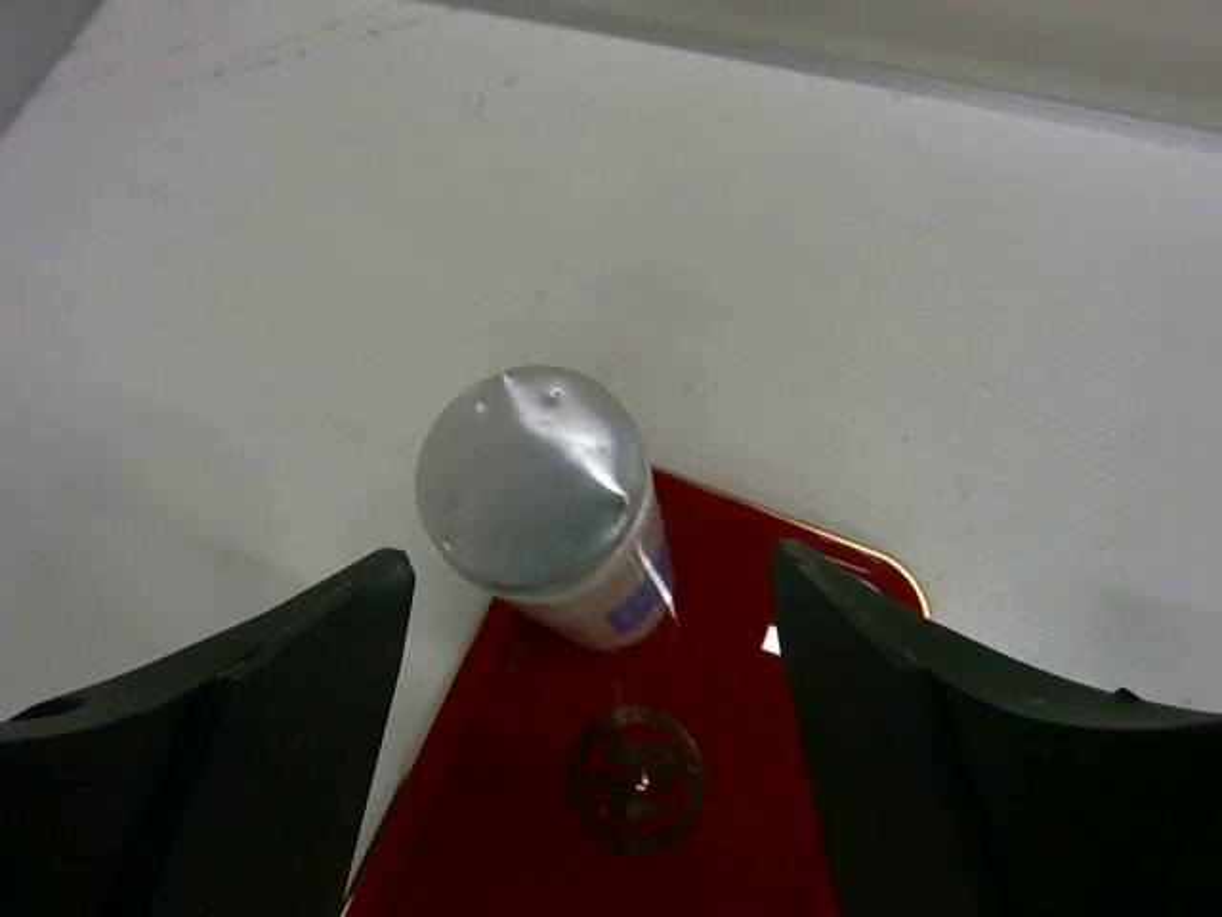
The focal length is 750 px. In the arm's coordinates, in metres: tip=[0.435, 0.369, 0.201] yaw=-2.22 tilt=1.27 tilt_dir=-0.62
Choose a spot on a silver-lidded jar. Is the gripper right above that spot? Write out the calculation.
Silver-lidded jar: at (537, 505)
Where the gripper would land: (607, 596)
Offset right in the picture ≈ -0.015 m
Offset up in the picture ≈ 0.020 m
Picture right, in the arm's axes = (cos(yaw), sin(yaw)) = (cos(-2.22), sin(-2.22)) = (-0.605, -0.797)
Picture up, in the arm's axes = (-sin(yaw), cos(yaw)) = (0.797, -0.605)
Move = offset right · picture right + offset up · picture up = -0.015 · (-0.605, -0.797) + 0.020 · (0.797, -0.605) = (0.025, 0.000) m
Target = tip + move = (0.435, 0.369) + (0.025, 0.000) = (0.460, 0.369) m
Distance to move = √(0.025² + 0.000²) = 0.025 m
Lined up (within 0.02 m)? 0.025 ≥ 0.02, so no
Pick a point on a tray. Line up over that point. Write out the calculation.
Tray: at (631, 782)
Where the gripper would land: (607, 596)
Offset right in the picture ≈ -0.009 m, ignoring height (the point only appears right of the landing spot because of the viewpoint)
Offset up in the picture ≈ -0.041 m
Picture right, in the arm's axes = (cos(yaw), sin(yaw)) = (cos(-2.22), sin(-2.22)) = (-0.605, -0.797)
Picture up, in the arm's axes = (-sin(yaw), cos(yaw)) = (0.797, -0.605)
Move = offset right · picture right + offset up · picture up = -0.009 · (-0.605, -0.797) + (-0.041) · (0.797, -0.605) = (-0.027, 0.032) m
Target = tip + move = (0.435, 0.369) + (-0.027, 0.032) = (0.408, 0.401) m
Distance to move = √((-0.027)² + 0.032²) = 0.042 m
Already lined up (within 0.02 m)? 0.042 ≥ 0.02, so no
